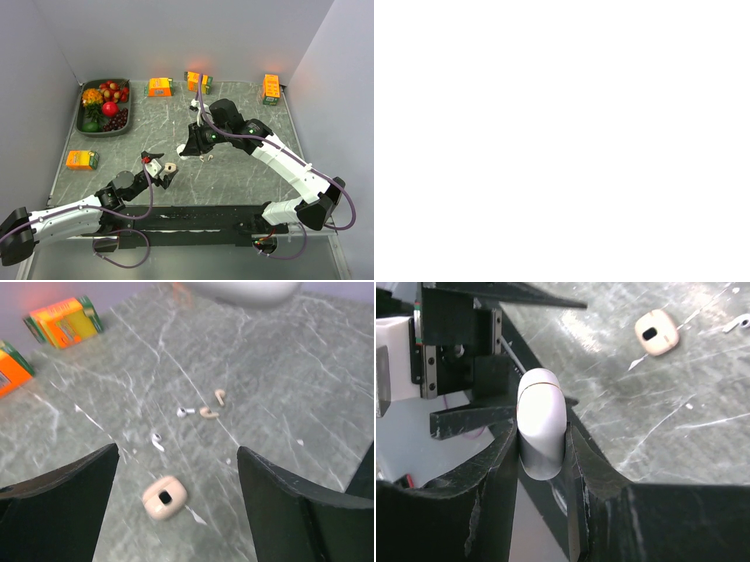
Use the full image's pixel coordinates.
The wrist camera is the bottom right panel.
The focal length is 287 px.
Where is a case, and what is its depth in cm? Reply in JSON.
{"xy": [541, 404], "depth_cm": 12.5}
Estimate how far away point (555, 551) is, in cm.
46.1
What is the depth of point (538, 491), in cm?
47.1
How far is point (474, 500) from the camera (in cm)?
6.2
